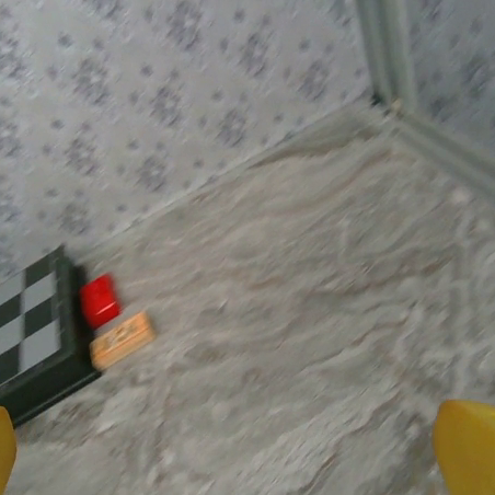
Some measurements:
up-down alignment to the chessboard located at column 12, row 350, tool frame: Down 182 mm.
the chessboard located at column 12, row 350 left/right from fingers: Left 202 mm.
